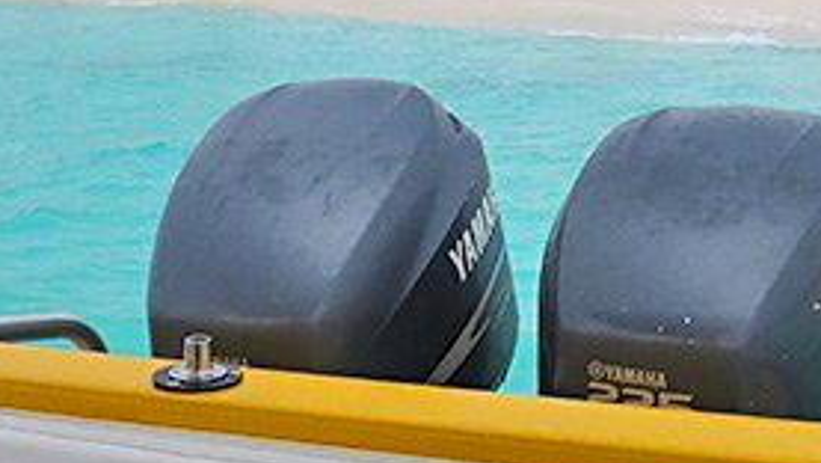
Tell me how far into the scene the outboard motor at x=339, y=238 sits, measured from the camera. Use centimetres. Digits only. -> 391
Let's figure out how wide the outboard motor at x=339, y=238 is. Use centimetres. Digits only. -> 64
